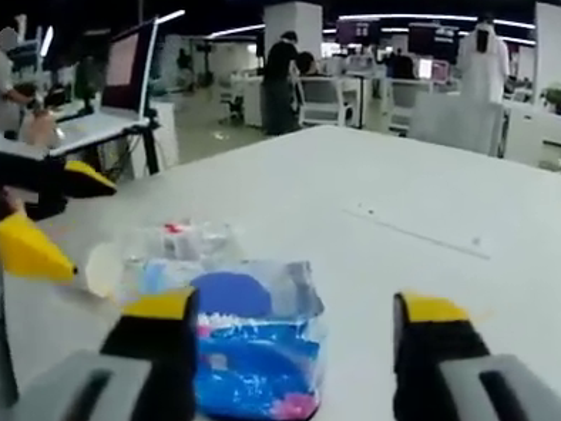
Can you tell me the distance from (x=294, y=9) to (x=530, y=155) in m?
4.846

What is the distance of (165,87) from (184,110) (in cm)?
61.6

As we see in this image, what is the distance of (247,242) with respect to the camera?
462mm

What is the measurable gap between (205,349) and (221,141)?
3709 mm

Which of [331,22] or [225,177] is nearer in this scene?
[225,177]

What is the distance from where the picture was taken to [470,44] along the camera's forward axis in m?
1.810

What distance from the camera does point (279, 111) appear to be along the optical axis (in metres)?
3.725

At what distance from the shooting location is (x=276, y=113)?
3751 millimetres

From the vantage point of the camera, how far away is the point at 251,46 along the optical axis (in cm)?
512.9

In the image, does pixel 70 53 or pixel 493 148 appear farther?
pixel 70 53

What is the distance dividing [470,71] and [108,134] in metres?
2.531

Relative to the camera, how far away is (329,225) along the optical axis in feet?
1.635

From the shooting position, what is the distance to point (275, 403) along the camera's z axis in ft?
0.665

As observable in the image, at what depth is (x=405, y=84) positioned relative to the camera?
7.952 feet

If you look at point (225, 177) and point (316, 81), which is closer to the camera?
point (225, 177)

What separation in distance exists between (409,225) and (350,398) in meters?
0.332

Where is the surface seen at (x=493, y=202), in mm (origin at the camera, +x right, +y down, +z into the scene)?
(456, 1, 526)

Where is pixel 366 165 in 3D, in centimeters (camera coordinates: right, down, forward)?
(22.4, -11.4, 74.9)

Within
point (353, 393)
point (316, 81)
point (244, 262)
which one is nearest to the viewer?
point (353, 393)

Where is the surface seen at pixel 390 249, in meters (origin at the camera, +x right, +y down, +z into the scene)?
(0.164, 0.062, 0.426)

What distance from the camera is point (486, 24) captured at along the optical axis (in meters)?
1.647

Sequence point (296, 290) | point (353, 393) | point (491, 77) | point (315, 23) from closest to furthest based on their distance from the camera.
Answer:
point (353, 393)
point (296, 290)
point (491, 77)
point (315, 23)

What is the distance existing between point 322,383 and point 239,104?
16.012ft
